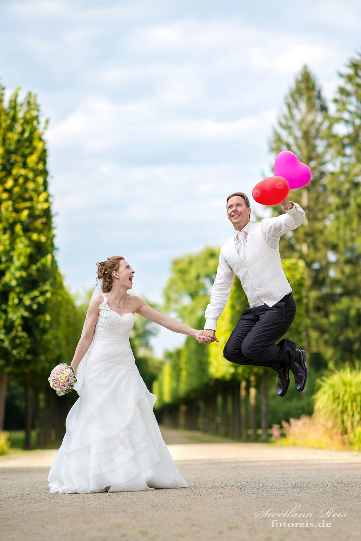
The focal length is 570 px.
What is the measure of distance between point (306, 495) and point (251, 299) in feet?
7.28

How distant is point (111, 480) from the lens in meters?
6.00

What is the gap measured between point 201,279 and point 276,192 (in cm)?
4661

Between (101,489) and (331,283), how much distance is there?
3039 centimetres

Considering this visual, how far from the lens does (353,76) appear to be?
30.1 metres

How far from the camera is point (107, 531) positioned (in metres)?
3.85

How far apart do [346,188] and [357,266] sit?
16.5 feet

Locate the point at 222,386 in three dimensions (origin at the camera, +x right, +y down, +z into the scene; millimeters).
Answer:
(2063, 5652, 27516)

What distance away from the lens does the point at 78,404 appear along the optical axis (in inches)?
258

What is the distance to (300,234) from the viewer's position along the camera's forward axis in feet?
117

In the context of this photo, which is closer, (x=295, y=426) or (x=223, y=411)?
(x=295, y=426)

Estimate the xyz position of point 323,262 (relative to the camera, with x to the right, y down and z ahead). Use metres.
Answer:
(8.93, -0.48, 35.25)

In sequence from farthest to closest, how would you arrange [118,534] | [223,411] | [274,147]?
1. [274,147]
2. [223,411]
3. [118,534]

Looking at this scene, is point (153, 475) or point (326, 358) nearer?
point (153, 475)

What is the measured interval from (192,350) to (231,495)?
88.6ft

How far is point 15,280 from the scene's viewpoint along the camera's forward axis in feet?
59.4

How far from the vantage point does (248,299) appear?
6.62 m

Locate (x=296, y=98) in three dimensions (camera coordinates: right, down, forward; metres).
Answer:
(7.80, -11.59, 38.16)

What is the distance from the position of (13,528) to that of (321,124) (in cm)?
3692

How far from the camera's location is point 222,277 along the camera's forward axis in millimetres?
6820

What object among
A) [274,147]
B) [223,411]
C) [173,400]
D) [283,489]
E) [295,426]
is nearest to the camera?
[283,489]

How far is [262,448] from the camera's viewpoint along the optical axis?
16.0 m
